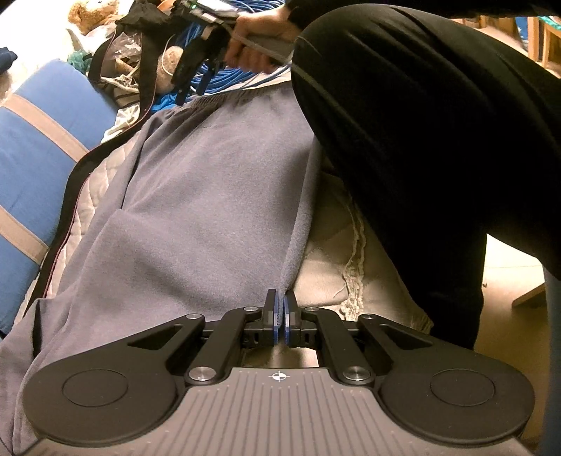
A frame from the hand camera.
- the spot at (311, 371) distance from lens: 2.5 inches
- the spot at (108, 103) camera depth: 19.3 inches
- depth to the spot at (121, 79): 18.4 inches
